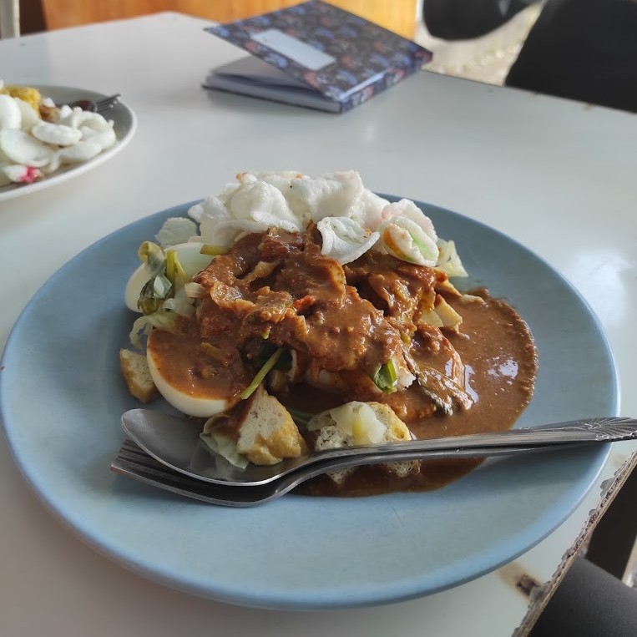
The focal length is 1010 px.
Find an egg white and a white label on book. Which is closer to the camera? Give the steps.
Egg white: at (184, 396), depth ≈ 40.0 cm
White label on book: at (293, 48), depth ≈ 72.3 cm
Comparison: 40.0 < 72.3
Closer to the camera: egg white
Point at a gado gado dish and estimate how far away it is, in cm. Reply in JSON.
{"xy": [321, 328], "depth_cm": 41.2}
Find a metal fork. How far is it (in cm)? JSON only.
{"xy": [247, 496], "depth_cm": 36.0}
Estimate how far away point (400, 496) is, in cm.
36.1
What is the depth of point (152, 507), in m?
0.35
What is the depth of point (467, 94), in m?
0.75
